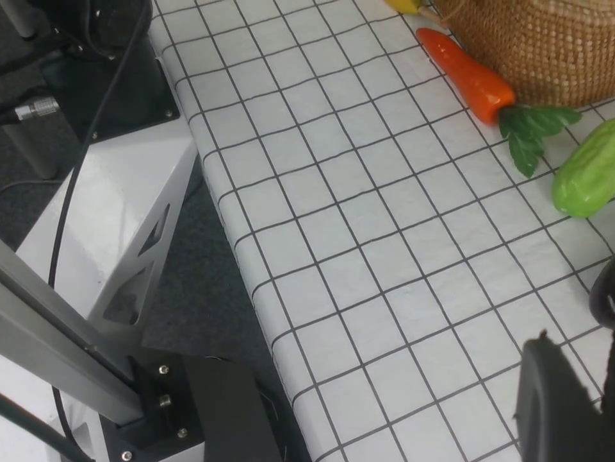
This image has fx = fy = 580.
### From the camera's point of view, is pixel (38, 227) or pixel (327, 305) farther away?
pixel (38, 227)

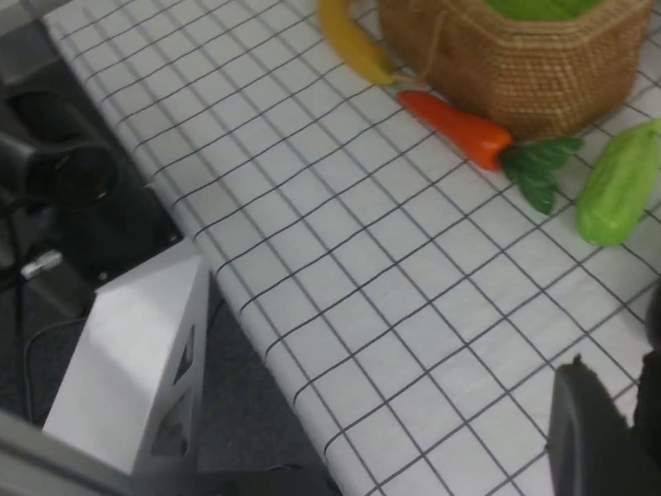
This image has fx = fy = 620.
### From the camera's point of view, is pixel (215, 413) or pixel (634, 149) farther away?
pixel (215, 413)

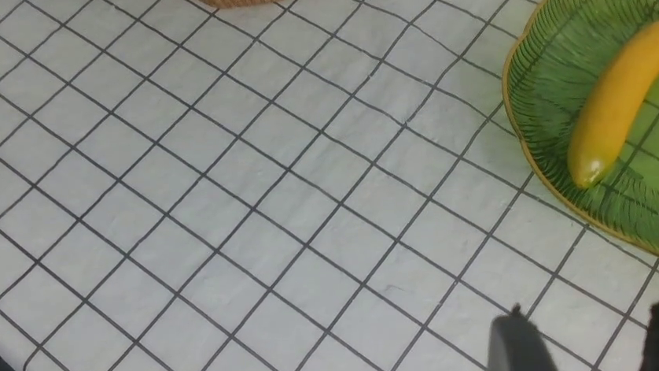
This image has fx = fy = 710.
### From the camera's point of view, is pixel (445, 167) or pixel (44, 31) farther away?
pixel (44, 31)

